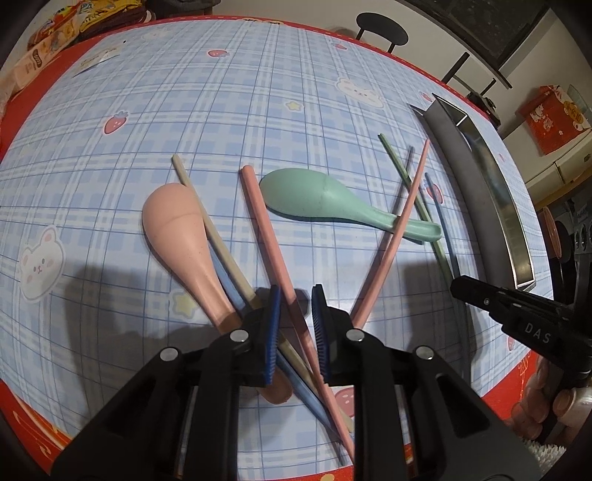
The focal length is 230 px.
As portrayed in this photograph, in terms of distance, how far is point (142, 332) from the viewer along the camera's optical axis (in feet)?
0.329

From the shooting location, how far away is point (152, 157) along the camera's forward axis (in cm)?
13.8

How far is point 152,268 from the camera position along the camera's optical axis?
11.4 cm

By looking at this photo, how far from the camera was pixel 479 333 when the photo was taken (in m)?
0.159

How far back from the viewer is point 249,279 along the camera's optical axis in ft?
0.421

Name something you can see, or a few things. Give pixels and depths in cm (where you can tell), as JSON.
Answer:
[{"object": "blue chopstick", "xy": [229, 285], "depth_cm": 12.4}, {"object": "blue checked tablecloth", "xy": [184, 92], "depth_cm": 16.7}, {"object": "pink spoon", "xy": [173, 229], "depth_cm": 11.0}, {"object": "pink chopstick", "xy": [266, 236], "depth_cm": 13.3}, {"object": "black stool", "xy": [381, 29]}, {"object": "beige chopstick", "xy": [207, 218], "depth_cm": 13.3}]

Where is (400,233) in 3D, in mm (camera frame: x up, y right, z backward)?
(3, 76, -154)

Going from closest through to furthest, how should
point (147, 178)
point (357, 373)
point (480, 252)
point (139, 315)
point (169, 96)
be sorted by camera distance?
point (357, 373), point (139, 315), point (147, 178), point (169, 96), point (480, 252)

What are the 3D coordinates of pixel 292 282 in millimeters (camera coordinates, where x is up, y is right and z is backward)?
(-26, -2, -134)

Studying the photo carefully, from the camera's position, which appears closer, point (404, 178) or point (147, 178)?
point (147, 178)

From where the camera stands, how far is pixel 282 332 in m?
0.122

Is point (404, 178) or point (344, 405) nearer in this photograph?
point (344, 405)

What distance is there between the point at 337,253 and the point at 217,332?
0.295ft

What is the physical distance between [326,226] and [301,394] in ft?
0.358

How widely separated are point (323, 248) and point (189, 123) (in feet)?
0.479

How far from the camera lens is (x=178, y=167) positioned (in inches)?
5.50

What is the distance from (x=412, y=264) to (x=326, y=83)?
0.220 m

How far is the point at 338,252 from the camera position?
149mm
